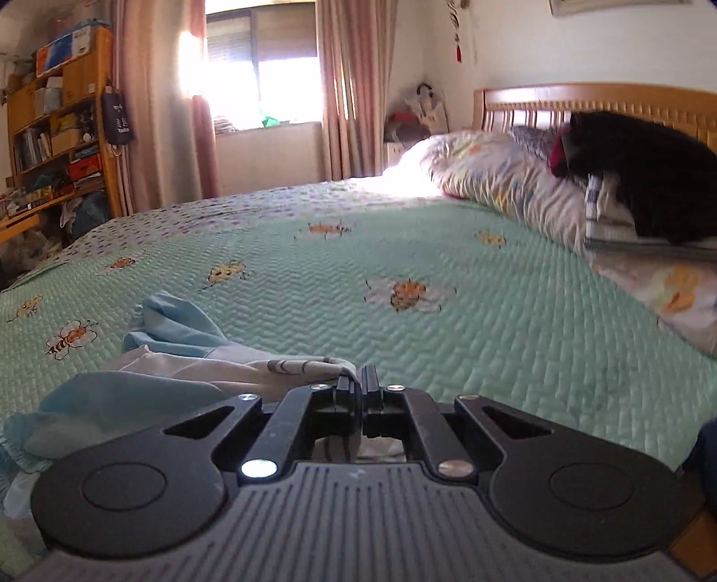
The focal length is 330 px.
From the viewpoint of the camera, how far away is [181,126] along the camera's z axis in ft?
6.300

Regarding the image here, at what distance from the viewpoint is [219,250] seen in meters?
0.732

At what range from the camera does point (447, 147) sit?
130.4 cm

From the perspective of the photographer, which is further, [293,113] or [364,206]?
[293,113]

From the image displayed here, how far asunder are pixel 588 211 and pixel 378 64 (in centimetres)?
221.5

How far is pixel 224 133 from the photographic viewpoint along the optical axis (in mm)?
2158

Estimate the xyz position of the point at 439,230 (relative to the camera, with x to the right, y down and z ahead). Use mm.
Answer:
(186, -146, 763)

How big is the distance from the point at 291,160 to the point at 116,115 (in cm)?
139.5

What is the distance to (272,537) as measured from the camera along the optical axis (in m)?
0.038

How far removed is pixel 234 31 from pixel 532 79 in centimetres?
271.6

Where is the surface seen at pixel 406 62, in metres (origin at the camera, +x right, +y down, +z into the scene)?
(0.361, -1.814, 2.173)

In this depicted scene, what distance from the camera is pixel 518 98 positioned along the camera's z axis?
131.0cm

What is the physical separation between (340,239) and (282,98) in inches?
98.81

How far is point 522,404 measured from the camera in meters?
0.271

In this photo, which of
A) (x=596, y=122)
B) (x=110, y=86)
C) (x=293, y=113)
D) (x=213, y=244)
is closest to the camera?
(x=596, y=122)

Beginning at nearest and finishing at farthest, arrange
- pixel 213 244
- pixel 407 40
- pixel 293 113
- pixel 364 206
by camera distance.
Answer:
pixel 213 244, pixel 364 206, pixel 407 40, pixel 293 113

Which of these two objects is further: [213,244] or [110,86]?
[110,86]

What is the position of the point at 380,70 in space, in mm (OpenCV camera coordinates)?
(147, -1656, 2090)

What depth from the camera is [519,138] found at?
0.822 m

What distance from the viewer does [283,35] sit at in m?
2.388

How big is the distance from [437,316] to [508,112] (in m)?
1.513

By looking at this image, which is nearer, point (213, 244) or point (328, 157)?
point (213, 244)

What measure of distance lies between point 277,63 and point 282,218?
2.403 metres
